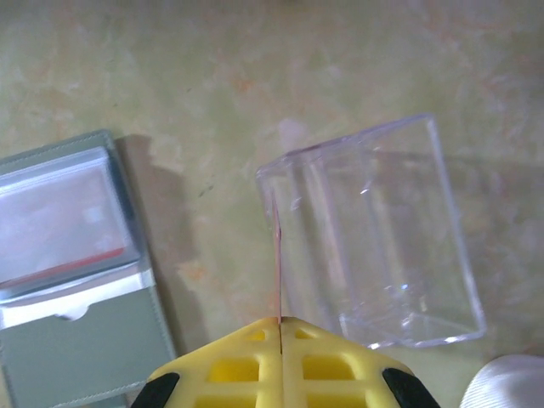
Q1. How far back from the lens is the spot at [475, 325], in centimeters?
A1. approximately 20.8 centimeters

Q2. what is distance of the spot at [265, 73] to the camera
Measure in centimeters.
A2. approximately 20.9 centimeters

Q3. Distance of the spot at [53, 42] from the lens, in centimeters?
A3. approximately 20.9 centimeters

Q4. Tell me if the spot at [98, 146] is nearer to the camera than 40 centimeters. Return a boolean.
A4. true

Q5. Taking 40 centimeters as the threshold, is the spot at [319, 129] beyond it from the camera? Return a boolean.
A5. false

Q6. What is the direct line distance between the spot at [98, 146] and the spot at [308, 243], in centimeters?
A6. approximately 14.2 centimeters

